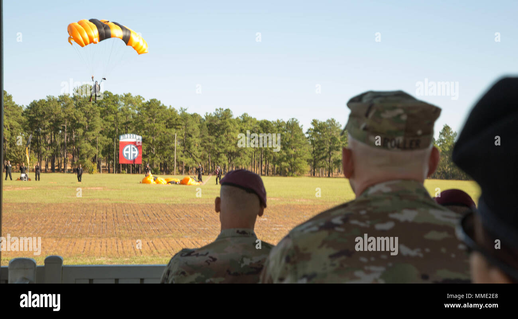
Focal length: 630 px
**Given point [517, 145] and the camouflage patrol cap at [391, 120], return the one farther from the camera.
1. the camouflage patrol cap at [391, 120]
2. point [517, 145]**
1

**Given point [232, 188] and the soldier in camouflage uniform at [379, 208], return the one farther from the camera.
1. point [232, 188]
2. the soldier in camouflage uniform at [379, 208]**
1

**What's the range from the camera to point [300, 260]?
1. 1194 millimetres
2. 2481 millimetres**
1

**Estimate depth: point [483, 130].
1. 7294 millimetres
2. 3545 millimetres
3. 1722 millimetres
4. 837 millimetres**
4

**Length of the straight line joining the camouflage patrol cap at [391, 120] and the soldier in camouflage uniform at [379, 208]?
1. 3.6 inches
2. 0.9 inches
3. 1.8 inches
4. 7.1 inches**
4

